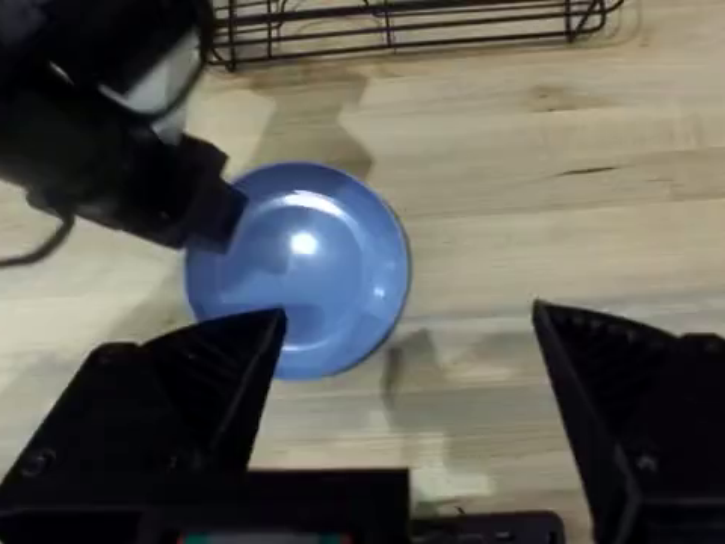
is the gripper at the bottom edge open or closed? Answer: open
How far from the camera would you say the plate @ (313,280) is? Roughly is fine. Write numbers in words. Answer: nineteen inches
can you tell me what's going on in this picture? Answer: a gripper's black jaws are over a light wooden surface with a round blue plate, a dark wire rack at the top and another dark device reaching in from the left.
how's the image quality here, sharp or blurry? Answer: a bit blurry and soft
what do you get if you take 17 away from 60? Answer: 60 minus 17 is 43.
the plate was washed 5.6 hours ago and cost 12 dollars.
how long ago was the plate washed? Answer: 5.6 hours ago
